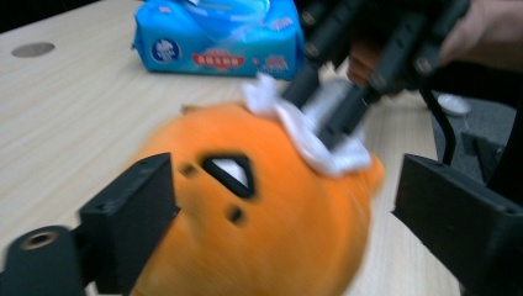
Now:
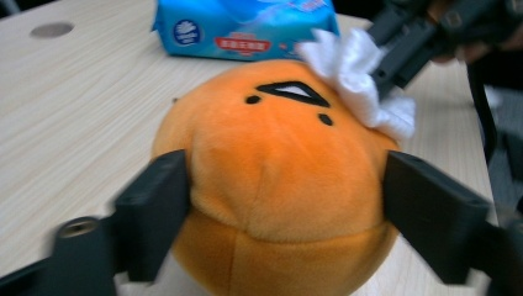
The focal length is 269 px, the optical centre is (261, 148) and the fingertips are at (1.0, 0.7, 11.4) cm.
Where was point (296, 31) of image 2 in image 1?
[267, 47]
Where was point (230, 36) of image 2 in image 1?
[206, 53]
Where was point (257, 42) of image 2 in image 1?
[231, 58]
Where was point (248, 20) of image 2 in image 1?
[222, 38]
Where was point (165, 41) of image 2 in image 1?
[145, 59]
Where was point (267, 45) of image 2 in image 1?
[240, 60]
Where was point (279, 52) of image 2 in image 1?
[252, 67]
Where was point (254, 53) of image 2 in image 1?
[229, 68]
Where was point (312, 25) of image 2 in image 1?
[281, 42]
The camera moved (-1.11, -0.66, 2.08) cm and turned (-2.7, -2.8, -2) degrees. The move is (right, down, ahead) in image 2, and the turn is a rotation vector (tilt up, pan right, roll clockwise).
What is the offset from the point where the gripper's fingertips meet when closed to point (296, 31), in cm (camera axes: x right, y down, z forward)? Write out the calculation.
Same point in image 1: (267, 47)
Lens distortion: small
Without the rotation = (267, 47) rotated by (2.7, 2.8, 2) degrees = (284, 32)
Disparity in x = 284 - 296 = -12 px
Pixels from centre = 284 - 261 = 23 px
Depth = (focal length * move right - pixels from centre * move ahead) / disparity = (269 * (-1.11) - 23 * 2.08) / (-12) = (-298.59 - 47.84) / (-12) = -346.43 / (-12) = 28.9 cm
Right of the camera = (x - centre x) * depth / focal length = (296 - 261) * 28.9 / 269 = 3.8 cm
Down from the camera = (y - centre y) * depth / focal length = (31 - 148) * 28.9 / 269 = -12.6 cm
Offset = (right, down, depth) - fingertips = (3.8, -12.6, 28.9) - (1.0, 0.7, 11.4) = (2.8, -13.3, 17.5) cm
Is that point where the fingertips would close? no
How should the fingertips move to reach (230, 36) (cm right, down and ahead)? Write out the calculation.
Same point in image 1: (206, 53)
Lens distortion: small
Without the rotation = (206, 53) rotated by (2.7, 2.8, 2) degrees = (222, 38)
Disparity in x = 222 - 230 = -8 px, too small to triangulate
Estimated depth ~ 28.9 cm
Right of the camera = (x - centre x) * depth / focal length = (230 - 261) * 28.9 / 269 = -3.3 cm
Down from the camera = (y - centre y) * depth / focal length = (36 - 148) * 28.9 / 269 = -12.0 cm
Offset = (right, down, depth) - fingertips = (-3.3, -12.0, 28.9) - (1.0, 0.7, 11.4) = (-4.3, -12.7, 17.5) cm
Is that point where the fingertips would close? no
